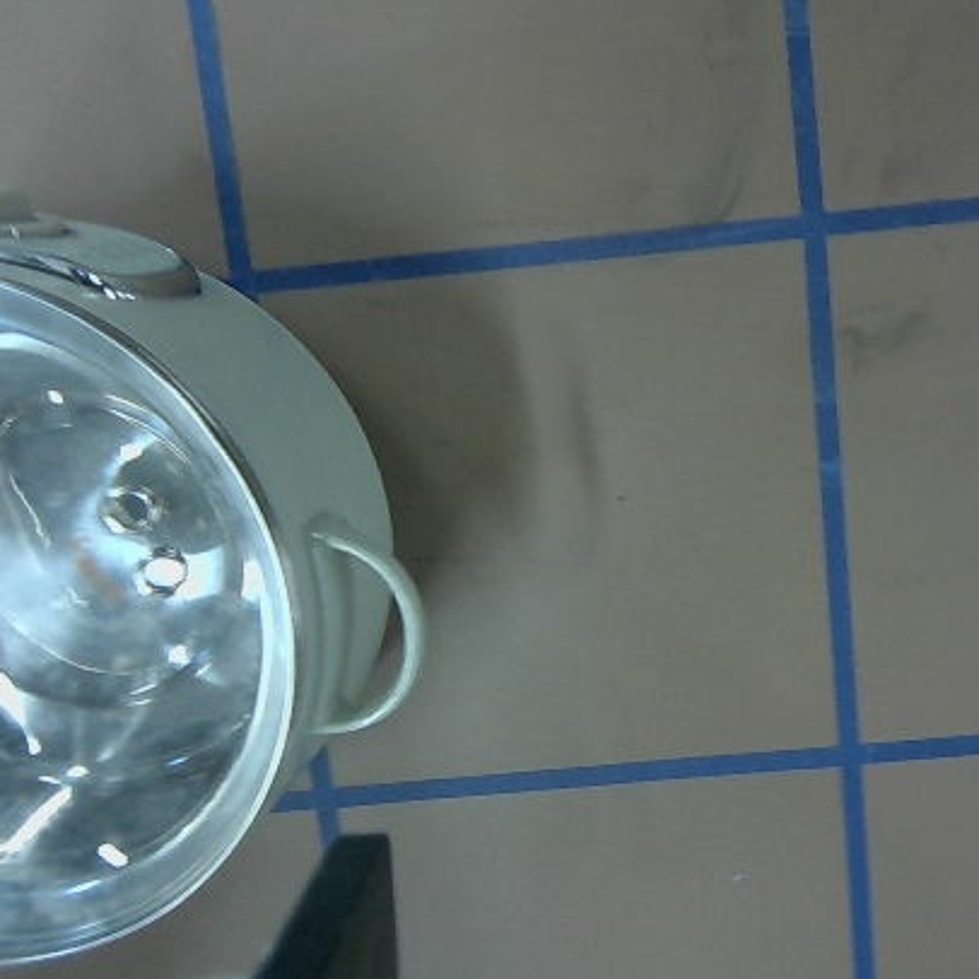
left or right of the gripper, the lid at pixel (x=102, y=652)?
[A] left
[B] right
A
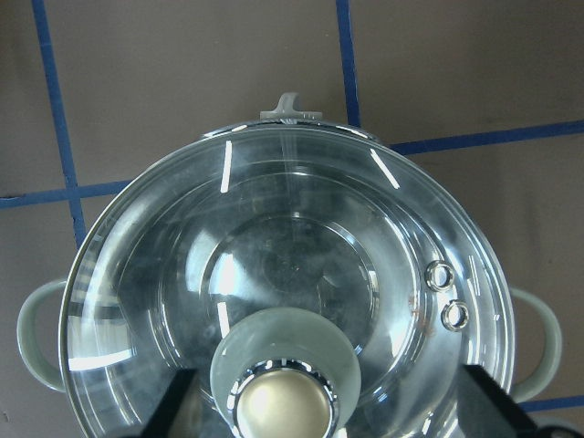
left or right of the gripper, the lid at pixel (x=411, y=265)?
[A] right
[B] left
A
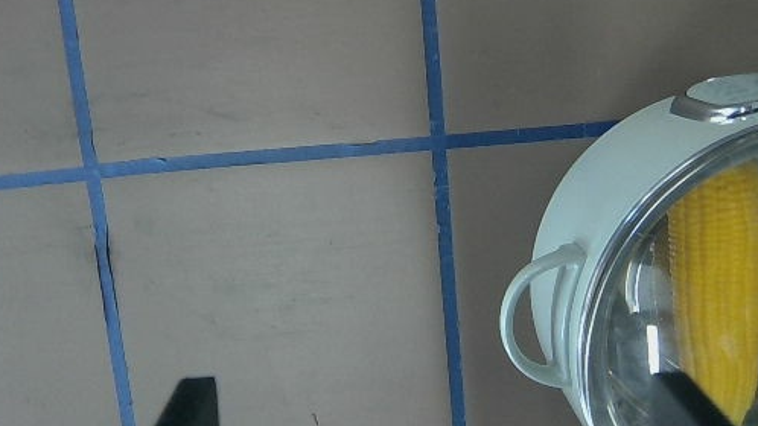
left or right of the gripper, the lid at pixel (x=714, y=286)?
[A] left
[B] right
B
